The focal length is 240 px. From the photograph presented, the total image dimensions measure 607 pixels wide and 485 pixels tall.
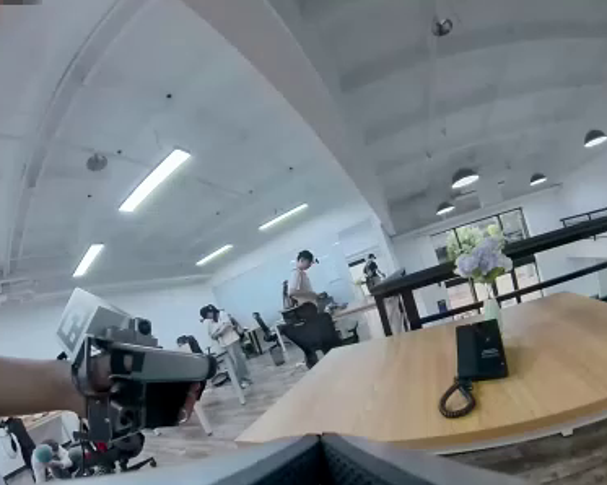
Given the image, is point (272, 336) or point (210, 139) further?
point (272, 336)

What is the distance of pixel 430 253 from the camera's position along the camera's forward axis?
5.96 meters

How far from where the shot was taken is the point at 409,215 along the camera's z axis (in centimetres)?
631.6

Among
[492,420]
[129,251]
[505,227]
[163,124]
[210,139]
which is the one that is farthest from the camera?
[505,227]

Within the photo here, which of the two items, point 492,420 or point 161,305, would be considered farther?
point 161,305

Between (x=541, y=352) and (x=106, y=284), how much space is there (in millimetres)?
5893

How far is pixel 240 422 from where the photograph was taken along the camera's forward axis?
2.24 meters

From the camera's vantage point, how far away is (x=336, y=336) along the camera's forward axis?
2047mm

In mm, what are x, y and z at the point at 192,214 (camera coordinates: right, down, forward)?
(-2189, -630, 4852)

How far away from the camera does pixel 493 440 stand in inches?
10.37

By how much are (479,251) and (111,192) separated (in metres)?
4.48

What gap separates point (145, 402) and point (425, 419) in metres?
0.51

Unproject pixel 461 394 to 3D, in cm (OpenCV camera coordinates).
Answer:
(35.2, 31.6, 40.7)

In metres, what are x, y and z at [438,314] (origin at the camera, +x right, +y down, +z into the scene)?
(0.683, 0.337, 1.096)

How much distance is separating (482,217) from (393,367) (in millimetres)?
6985

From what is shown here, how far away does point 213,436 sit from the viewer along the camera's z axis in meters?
2.03

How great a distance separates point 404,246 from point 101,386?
21.831ft

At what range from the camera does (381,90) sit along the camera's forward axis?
3.43m

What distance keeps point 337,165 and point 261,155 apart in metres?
1.99

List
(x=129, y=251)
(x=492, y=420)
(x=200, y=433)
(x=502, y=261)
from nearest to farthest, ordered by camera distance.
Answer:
(x=492, y=420) → (x=502, y=261) → (x=200, y=433) → (x=129, y=251)

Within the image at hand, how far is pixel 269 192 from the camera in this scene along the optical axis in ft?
17.19

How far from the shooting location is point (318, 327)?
6.471 feet

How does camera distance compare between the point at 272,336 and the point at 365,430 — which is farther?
the point at 272,336
